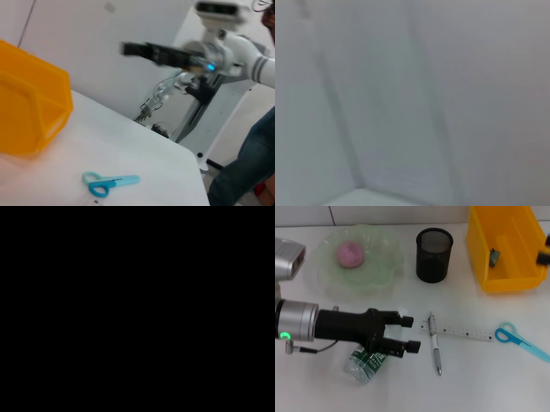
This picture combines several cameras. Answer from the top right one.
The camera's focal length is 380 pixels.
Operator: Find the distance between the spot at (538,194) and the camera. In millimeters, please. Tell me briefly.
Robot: The camera sees the spot at (538,194) at a depth of 574 millimeters.
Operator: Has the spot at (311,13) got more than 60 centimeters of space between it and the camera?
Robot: Yes.
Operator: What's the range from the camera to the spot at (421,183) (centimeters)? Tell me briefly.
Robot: The z-distance from the camera to the spot at (421,183) is 80.1 centimeters.
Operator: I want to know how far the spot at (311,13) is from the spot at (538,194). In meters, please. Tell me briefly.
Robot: The distance from the spot at (311,13) to the spot at (538,194) is 0.651 meters.
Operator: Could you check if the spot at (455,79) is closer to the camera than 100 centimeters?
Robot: Yes.
